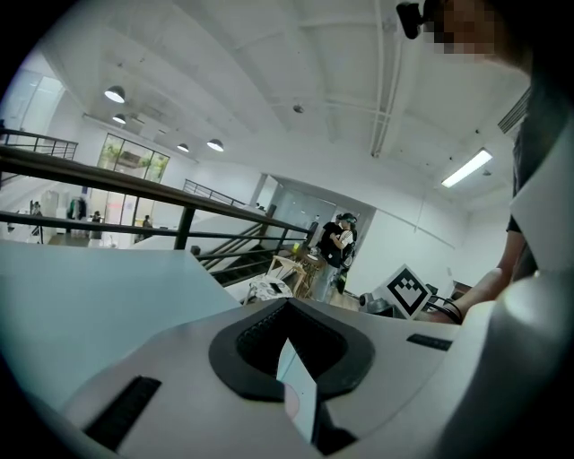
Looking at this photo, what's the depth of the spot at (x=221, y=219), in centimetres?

roughly 266.8 centimetres

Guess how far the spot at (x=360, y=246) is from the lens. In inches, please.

roughly 117.2 inches

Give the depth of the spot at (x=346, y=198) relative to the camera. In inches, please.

roughly 131.9 inches

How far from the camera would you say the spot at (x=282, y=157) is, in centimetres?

roughly 392.8 centimetres

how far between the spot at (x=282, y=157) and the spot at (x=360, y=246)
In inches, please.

roughly 134.7 inches

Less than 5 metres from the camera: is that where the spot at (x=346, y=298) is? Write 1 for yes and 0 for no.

1

